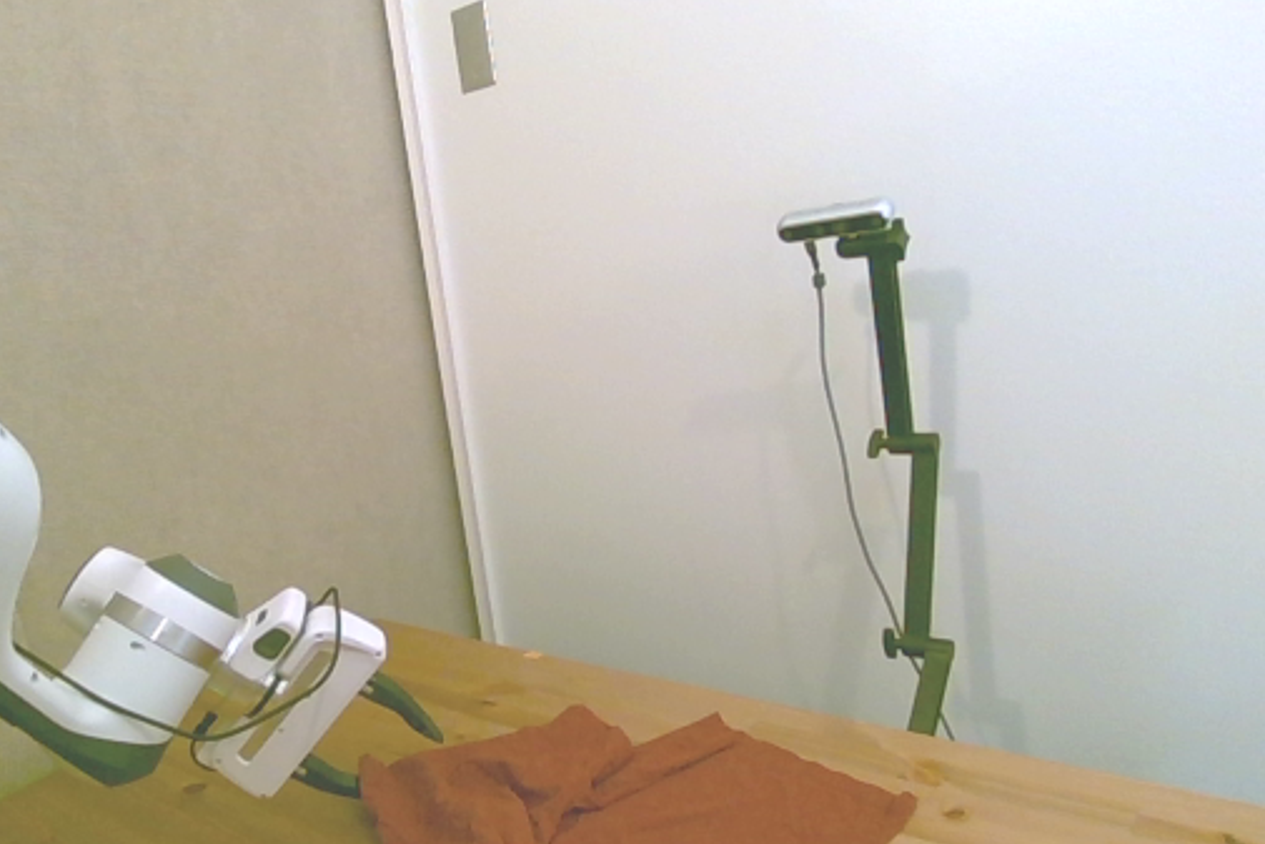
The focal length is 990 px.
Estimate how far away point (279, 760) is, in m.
0.91
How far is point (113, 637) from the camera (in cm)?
74.0
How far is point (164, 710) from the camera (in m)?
0.74
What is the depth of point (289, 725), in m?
0.90
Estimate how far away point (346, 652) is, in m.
0.88
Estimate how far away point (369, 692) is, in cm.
90.3
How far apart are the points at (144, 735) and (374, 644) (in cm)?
21.2
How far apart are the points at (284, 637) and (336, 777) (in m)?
0.17
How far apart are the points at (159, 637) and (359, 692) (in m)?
0.21
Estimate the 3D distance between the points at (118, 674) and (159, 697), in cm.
3.3
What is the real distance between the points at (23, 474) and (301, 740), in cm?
40.0
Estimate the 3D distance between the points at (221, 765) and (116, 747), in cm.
19.6
